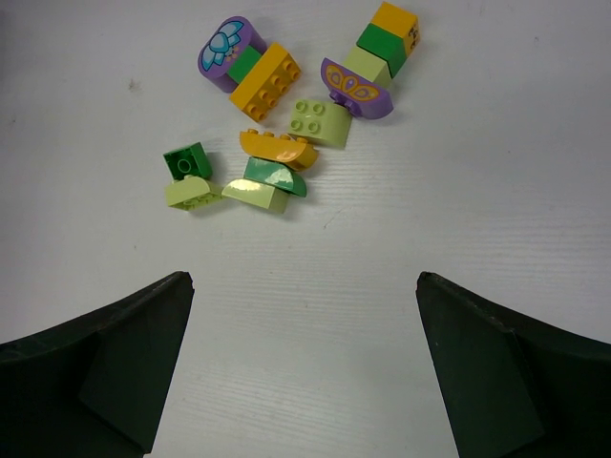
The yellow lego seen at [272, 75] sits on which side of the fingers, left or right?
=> The answer is left.
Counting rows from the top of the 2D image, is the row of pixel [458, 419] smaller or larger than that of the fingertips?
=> The row number is larger for pixel [458, 419].
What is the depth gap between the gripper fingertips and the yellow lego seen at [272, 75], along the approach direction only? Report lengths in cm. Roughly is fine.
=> About 22 cm along the axis.
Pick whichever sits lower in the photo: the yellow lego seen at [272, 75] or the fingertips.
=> In the photo, the fingertips appear lower than the yellow lego seen at [272, 75].
